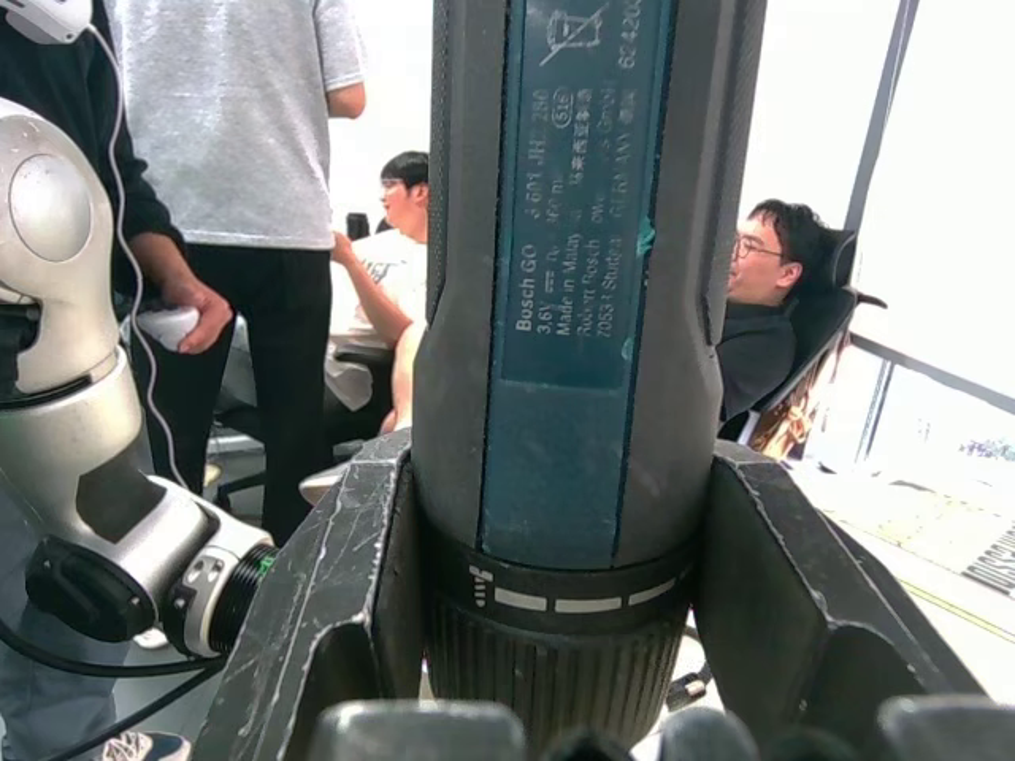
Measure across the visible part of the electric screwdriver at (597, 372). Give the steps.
Actual size ≈ 3.5 cm
Edges: (415, 363), (719, 379)
Size in the image = sqrt((719 - 415)^2 + (379 - 363)^2) = 304 px
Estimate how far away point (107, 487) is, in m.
0.294
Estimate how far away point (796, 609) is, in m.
0.060
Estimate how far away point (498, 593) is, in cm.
7.3
